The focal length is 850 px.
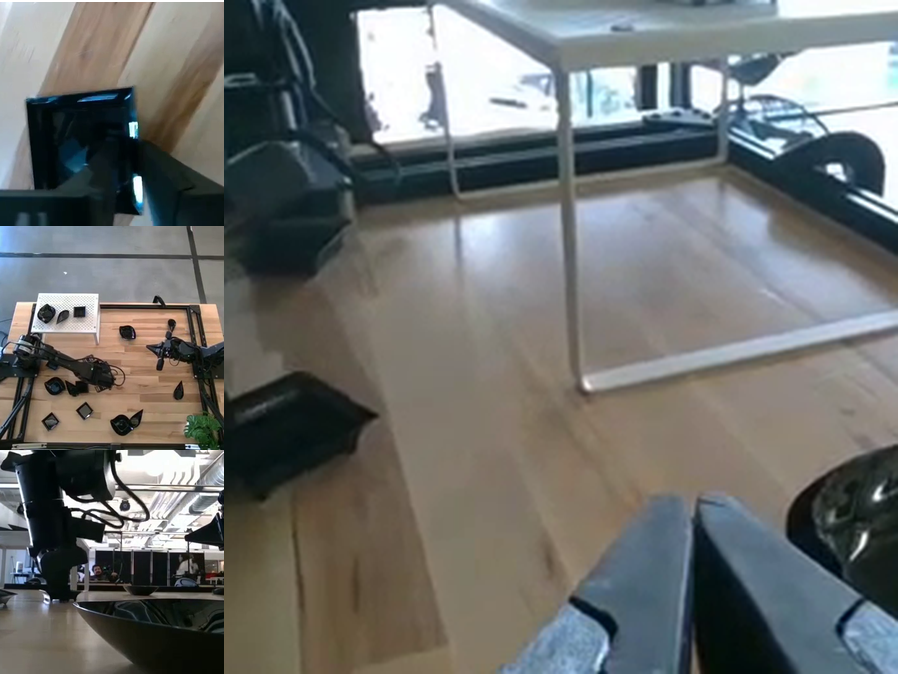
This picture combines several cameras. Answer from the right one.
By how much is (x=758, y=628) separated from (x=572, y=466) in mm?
273

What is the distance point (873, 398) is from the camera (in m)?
0.37

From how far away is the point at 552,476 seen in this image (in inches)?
13.25

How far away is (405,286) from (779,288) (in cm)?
22.1

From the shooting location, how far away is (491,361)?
42.5cm

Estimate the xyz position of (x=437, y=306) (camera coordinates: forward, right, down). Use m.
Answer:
(0.487, -0.069, -0.016)

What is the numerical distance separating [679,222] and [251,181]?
13.03 inches

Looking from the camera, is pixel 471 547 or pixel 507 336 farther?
pixel 507 336

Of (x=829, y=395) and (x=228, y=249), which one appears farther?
(x=228, y=249)

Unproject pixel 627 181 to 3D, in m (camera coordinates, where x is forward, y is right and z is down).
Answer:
(0.677, 0.054, -0.122)

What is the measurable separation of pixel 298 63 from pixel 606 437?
0.39 meters

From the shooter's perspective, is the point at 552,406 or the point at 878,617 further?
the point at 552,406

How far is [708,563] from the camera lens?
84 millimetres

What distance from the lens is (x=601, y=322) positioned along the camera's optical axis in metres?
0.46

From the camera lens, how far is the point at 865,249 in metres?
0.53

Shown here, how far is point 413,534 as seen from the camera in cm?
30.9

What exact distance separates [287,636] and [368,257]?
1.073 ft

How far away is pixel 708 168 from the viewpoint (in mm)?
703

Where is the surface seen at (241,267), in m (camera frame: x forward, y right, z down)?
(0.556, -0.203, -0.043)

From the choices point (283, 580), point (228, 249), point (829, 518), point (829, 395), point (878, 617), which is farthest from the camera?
point (228, 249)

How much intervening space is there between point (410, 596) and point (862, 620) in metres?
0.23

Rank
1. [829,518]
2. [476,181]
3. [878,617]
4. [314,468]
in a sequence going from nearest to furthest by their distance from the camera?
[878,617]
[829,518]
[314,468]
[476,181]

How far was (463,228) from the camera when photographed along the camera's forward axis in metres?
0.60
